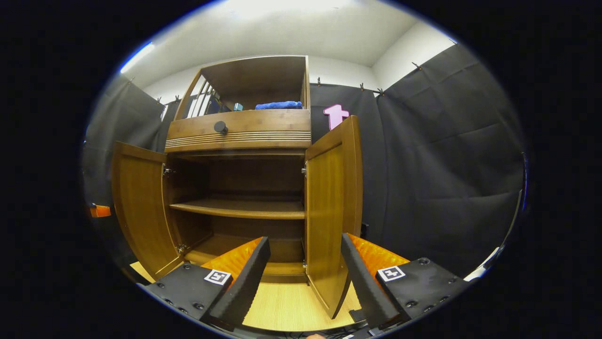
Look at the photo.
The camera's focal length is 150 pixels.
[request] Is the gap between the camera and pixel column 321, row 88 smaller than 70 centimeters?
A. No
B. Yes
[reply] A. No
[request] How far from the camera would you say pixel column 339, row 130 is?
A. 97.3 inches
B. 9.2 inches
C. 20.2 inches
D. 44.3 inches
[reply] B. 9.2 inches
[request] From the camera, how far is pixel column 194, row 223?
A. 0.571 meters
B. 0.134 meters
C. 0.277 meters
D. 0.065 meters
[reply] A. 0.571 meters
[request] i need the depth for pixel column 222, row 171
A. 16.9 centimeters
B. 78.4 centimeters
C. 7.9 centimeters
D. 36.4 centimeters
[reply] B. 78.4 centimeters
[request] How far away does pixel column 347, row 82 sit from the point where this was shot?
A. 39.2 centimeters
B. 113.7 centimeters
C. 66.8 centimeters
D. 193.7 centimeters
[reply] D. 193.7 centimeters
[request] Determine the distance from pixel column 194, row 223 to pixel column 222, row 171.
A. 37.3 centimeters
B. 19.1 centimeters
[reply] A. 37.3 centimeters
